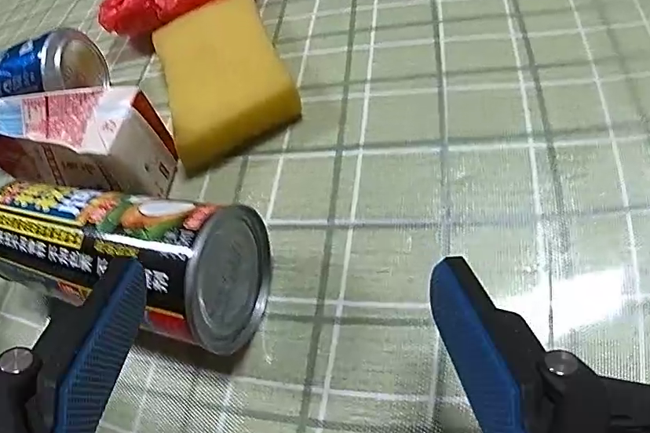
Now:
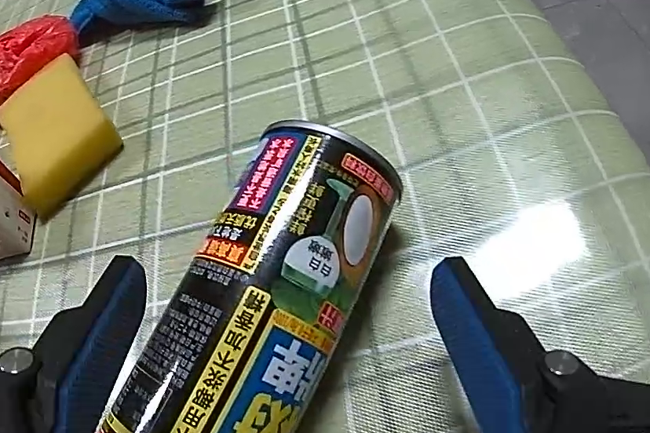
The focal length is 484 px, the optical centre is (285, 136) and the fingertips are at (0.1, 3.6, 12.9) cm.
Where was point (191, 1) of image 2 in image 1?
out of view
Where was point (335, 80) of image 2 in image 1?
[561, 93]
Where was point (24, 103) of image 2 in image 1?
[191, 35]
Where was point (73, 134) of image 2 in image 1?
[252, 84]
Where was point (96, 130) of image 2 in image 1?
[281, 85]
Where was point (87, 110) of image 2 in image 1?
[267, 59]
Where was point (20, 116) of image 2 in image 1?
[184, 49]
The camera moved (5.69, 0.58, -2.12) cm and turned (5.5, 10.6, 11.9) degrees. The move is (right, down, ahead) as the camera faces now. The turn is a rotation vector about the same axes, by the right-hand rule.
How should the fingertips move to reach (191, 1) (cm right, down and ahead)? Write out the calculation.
Same point in image 1: out of view, so can't triangulate
Depth by eye ≈ 29.3 cm
Right of the camera ≈ -5.9 cm
Down from the camera ≈ -8.6 cm
Offset = (right, down, depth) - fingertips = (-5.9, -8.6, 29.3) - (0.1, 3.6, 12.9) = (-6.0, -12.2, 16.4) cm
Is that point where the fingertips would close? no
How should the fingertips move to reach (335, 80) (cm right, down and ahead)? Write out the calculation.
Same point in image 1: (561, 93)
Lens distortion: too large to triangulate
Depth by eye ≈ 22.9 cm
Right of the camera = (x - centre x) * depth / focal length = (335 - 285) * 22.9 / 484 = 2.4 cm
Down from the camera = (y - centre y) * depth / focal length = (80 - 136) * 22.9 / 484 = -2.6 cm
Offset = (right, down, depth) - fingertips = (2.4, -2.6, 22.9) - (0.1, 3.6, 12.9) = (2.3, -6.2, 10.0) cm
Is that point where the fingertips would close? no
